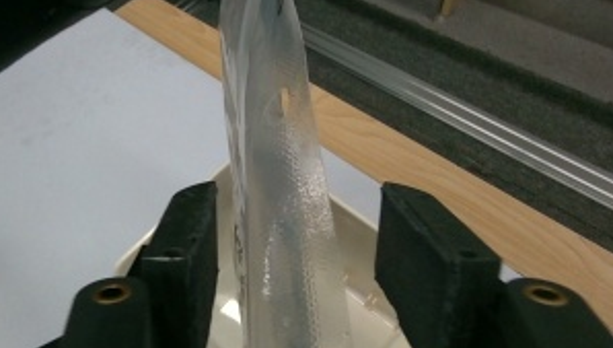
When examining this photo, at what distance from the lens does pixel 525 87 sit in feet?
4.122

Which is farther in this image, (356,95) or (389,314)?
(356,95)

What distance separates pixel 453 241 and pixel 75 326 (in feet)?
0.196

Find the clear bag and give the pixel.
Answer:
(278, 211)

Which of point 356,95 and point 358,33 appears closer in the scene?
point 356,95

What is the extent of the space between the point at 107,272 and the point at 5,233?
0.110 metres

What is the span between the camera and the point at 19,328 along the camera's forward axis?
318 millimetres

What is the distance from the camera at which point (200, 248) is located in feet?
0.254

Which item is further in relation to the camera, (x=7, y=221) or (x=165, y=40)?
(x=165, y=40)

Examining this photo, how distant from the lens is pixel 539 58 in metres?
1.311

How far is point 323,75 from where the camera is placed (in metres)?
1.330

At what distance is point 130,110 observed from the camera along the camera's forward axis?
0.442 metres

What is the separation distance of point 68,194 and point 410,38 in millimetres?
1205

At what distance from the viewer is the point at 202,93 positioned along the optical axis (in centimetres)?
45.0

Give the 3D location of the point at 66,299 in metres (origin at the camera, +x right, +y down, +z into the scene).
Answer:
(-0.188, 0.099, 0.330)

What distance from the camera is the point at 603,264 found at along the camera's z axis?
0.362m

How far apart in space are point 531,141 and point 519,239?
867 mm

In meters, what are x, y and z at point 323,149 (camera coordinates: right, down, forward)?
(0.015, -0.022, 0.407)
